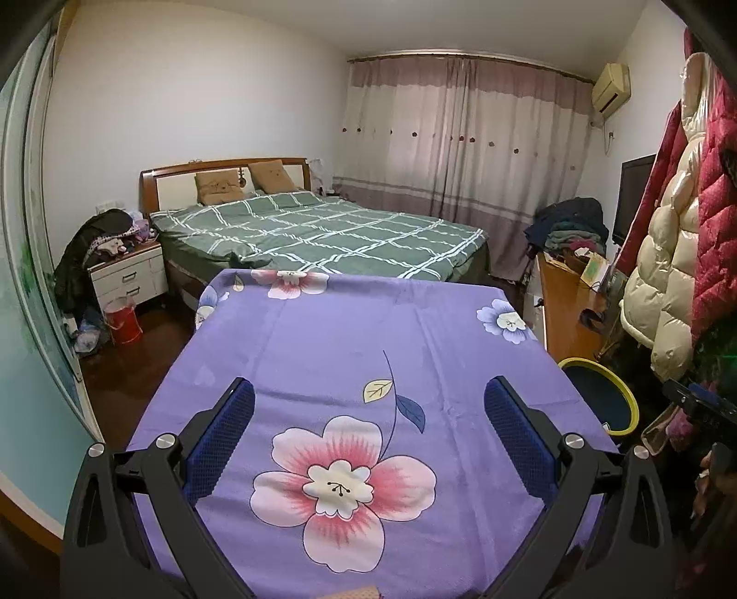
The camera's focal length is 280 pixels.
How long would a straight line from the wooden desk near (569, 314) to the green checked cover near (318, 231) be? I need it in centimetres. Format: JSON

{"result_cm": 146.8}

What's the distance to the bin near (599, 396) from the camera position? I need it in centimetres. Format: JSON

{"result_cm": 46.7}

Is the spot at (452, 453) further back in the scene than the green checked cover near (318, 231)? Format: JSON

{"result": false}

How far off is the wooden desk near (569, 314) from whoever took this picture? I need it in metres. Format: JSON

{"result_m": 0.995}

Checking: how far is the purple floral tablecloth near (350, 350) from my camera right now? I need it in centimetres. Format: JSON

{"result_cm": 41.3}

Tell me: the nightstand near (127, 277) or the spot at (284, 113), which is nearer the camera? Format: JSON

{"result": "nightstand near (127, 277)"}

